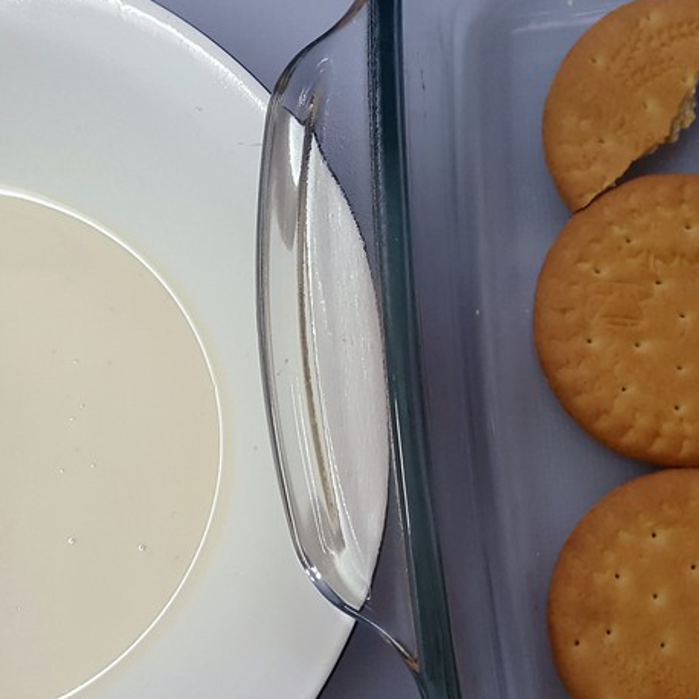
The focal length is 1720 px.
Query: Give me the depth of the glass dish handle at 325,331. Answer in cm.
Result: 34
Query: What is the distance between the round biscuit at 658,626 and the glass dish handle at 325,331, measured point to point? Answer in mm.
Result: 89
